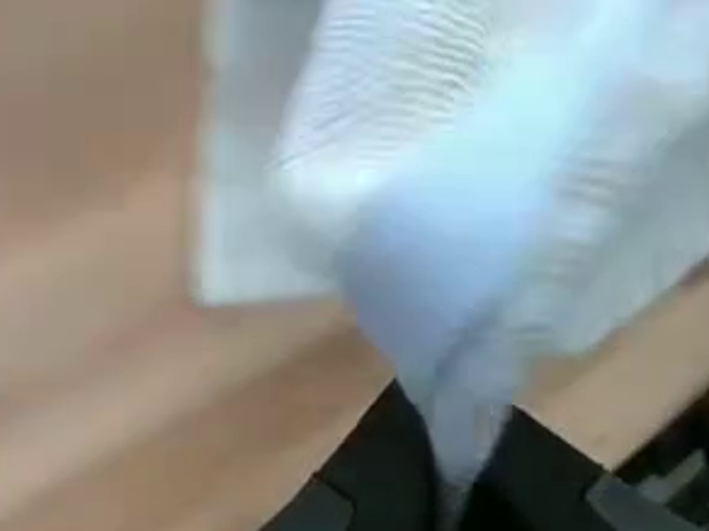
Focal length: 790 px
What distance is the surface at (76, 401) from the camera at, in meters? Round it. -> I'd estimate 0.19 m.
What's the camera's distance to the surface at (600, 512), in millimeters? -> Its depth is about 64 mm.
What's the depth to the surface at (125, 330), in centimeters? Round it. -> Maybe 19 cm.
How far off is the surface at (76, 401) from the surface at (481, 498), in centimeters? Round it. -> Close to 14 cm.
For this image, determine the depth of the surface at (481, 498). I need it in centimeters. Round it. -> I'd say 8 cm.
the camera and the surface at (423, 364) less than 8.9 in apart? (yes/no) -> yes
